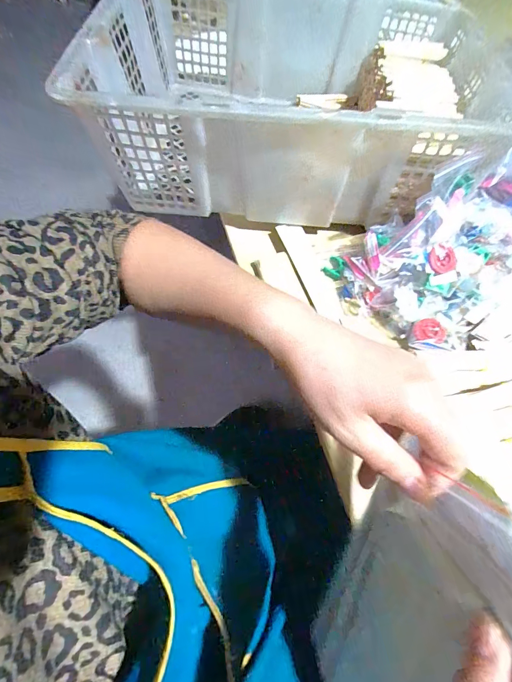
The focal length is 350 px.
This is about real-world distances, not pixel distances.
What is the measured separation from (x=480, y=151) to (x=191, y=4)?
545 millimetres

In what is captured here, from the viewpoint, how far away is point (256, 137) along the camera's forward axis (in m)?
0.343

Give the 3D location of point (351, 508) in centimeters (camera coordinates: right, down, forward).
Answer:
(8.6, 14.8, 31.9)

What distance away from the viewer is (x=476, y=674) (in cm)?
17.2

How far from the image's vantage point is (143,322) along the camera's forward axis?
1.251 m

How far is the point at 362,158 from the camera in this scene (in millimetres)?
364

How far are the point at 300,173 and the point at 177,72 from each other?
0.365 metres

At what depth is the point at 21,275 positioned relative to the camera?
0.778 feet

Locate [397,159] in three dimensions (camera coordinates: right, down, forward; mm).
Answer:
(155, -199, 358)

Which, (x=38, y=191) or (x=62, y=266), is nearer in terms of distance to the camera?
(x=62, y=266)

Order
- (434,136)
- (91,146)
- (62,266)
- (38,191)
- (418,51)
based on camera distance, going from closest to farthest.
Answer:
(62,266) < (434,136) < (91,146) < (38,191) < (418,51)

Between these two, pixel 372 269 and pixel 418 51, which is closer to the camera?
pixel 372 269

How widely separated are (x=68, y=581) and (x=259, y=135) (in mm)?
388

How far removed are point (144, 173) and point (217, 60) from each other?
0.314 m

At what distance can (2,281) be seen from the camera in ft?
0.751

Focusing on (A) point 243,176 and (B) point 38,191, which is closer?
(A) point 243,176

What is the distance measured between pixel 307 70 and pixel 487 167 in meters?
0.396

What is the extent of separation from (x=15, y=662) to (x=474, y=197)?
0.548 meters

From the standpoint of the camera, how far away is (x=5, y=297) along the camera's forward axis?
0.751 ft

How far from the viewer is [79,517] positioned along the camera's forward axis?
0.758 ft

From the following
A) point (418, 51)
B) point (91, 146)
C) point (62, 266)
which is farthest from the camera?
point (418, 51)

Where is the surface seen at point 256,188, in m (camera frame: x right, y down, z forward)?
(0.001, -0.191, 0.422)

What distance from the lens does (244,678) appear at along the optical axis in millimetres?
393
